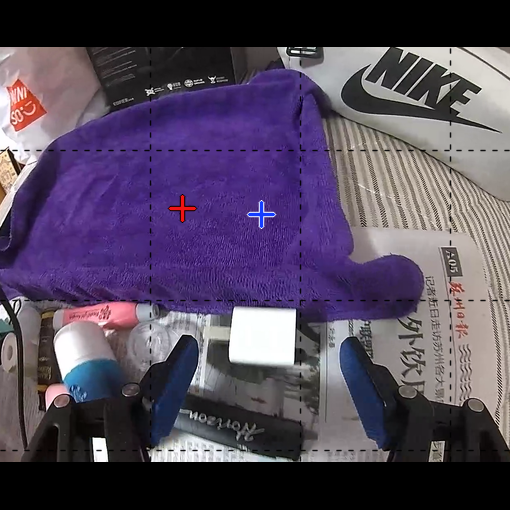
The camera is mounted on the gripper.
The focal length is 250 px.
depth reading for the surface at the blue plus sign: 16.2 cm
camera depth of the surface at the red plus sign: 17.4 cm
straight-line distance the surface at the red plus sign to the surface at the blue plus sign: 5.7 cm
